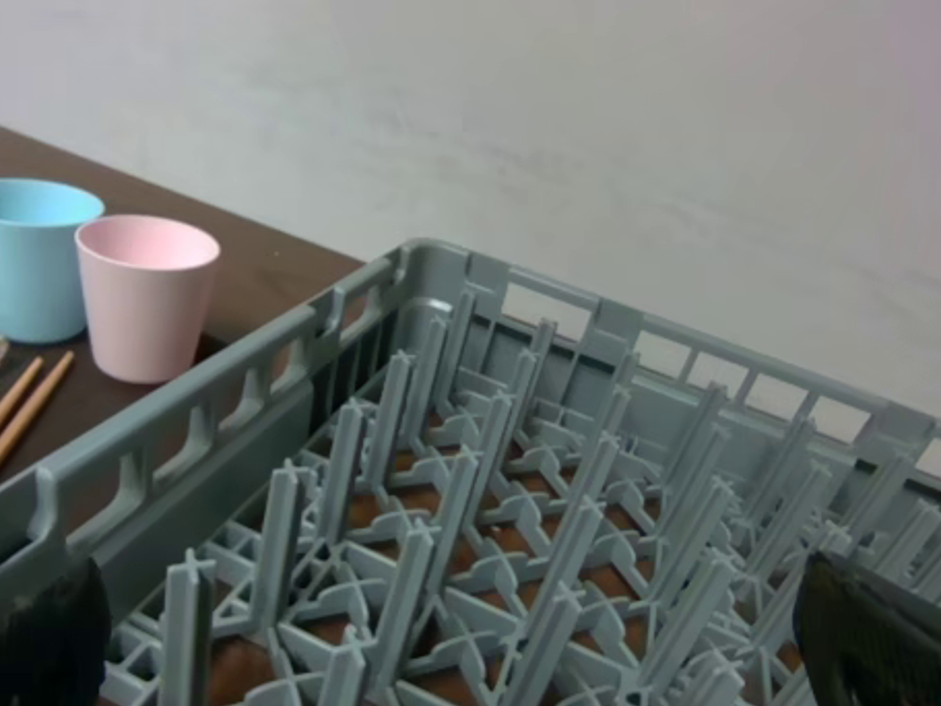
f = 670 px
fingertips to the grey rack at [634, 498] ... 330 mm
